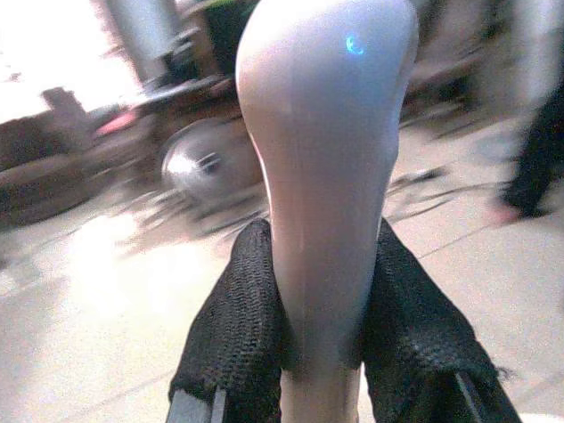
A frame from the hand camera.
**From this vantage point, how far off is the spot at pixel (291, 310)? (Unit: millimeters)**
Approximately 67 millimeters.

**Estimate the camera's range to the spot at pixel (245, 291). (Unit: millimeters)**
Approximately 64 millimeters.

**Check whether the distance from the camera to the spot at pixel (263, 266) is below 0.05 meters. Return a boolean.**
False

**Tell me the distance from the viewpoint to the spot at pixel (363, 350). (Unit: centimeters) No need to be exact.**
Approximately 8 centimeters.

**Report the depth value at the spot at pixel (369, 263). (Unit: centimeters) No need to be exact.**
Approximately 7 centimeters.

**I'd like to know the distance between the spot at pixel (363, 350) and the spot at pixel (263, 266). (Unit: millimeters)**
Approximately 29 millimeters.

